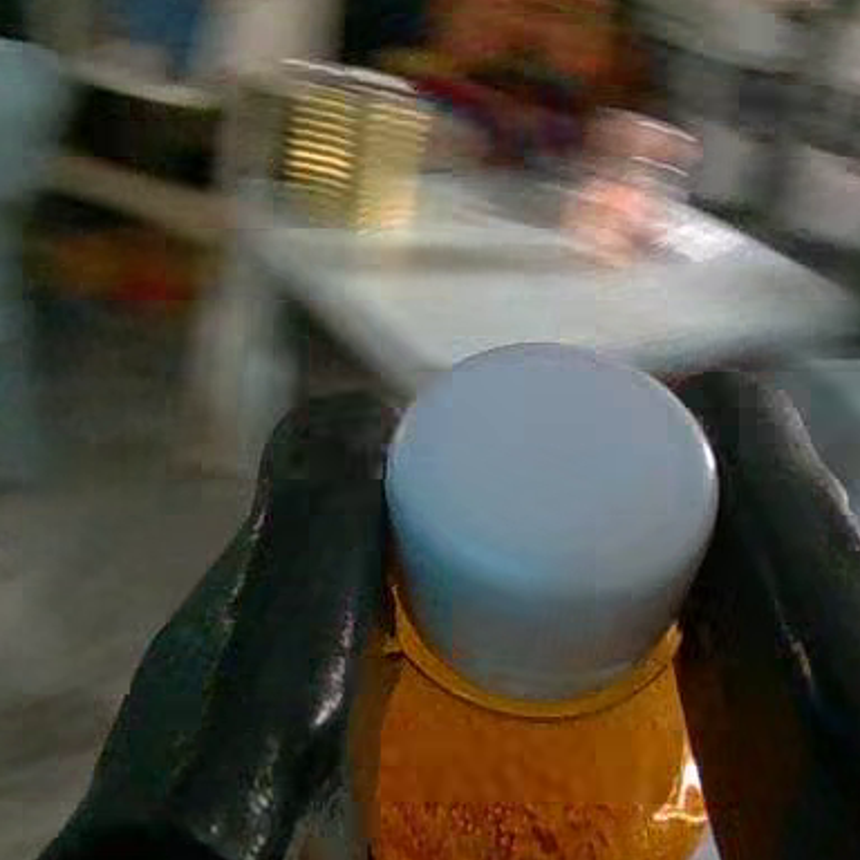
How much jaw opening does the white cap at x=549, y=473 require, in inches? Somewhere near 1.0 in.
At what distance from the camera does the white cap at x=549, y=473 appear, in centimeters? I'd say 7.5 cm.
